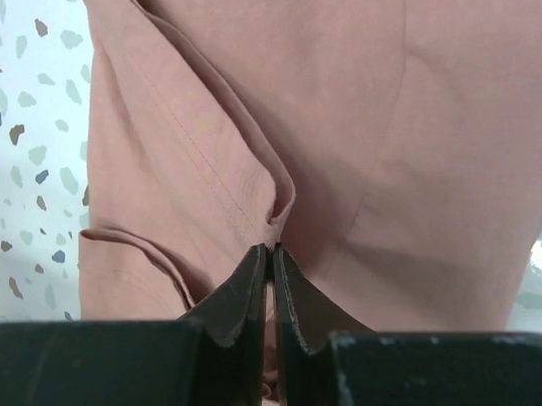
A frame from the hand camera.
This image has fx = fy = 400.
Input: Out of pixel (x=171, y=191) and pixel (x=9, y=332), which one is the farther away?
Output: pixel (x=171, y=191)
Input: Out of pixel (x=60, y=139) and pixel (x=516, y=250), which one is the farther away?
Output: pixel (x=60, y=139)
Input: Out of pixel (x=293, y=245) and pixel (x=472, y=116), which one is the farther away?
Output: pixel (x=293, y=245)
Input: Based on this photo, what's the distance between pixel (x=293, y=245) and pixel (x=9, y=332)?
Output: 146 mm
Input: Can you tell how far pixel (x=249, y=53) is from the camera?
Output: 167 mm
